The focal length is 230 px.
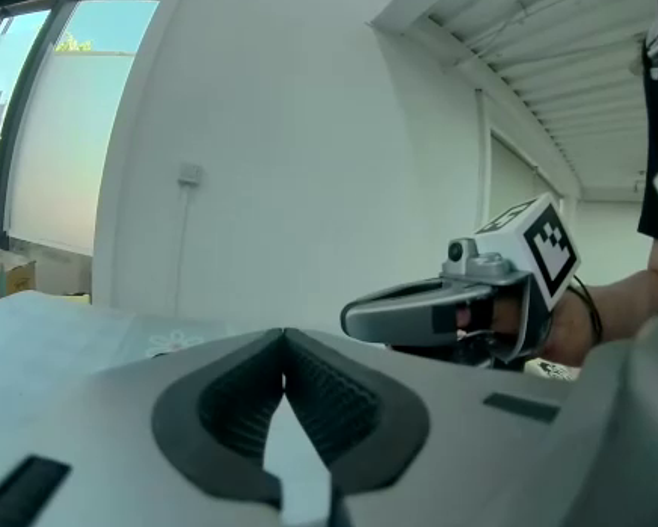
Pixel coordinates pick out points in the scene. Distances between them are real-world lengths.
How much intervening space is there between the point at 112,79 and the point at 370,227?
175.8cm

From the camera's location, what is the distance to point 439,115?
51.02 inches

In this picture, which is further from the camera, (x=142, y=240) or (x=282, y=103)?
(x=282, y=103)

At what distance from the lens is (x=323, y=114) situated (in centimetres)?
95.6

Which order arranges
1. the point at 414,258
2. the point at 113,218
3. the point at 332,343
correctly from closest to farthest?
the point at 332,343
the point at 113,218
the point at 414,258

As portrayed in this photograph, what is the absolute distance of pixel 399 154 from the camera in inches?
47.02

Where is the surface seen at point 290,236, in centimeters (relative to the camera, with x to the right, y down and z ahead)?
(-17.3, -12.1, 101.9)

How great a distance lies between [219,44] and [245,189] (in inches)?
28.53

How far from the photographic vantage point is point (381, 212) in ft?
3.97

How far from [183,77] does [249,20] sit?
0.47m

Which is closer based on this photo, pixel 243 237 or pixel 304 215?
pixel 243 237

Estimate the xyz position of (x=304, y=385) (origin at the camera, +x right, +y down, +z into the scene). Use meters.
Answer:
(-0.009, 0.054, 0.098)

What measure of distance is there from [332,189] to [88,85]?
5.289 feet

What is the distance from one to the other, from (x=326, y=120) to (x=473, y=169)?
48.63 inches

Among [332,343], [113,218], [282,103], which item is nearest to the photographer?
[332,343]

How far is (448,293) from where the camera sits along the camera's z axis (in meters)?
0.16

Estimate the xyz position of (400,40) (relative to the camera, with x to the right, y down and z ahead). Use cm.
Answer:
(55.3, -141.1, 106.4)

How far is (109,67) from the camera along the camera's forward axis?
628mm

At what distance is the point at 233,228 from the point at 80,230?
99.8cm

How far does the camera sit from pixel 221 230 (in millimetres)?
879

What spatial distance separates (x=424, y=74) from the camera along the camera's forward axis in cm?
119.0

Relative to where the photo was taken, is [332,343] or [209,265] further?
[209,265]

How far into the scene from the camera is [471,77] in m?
1.40
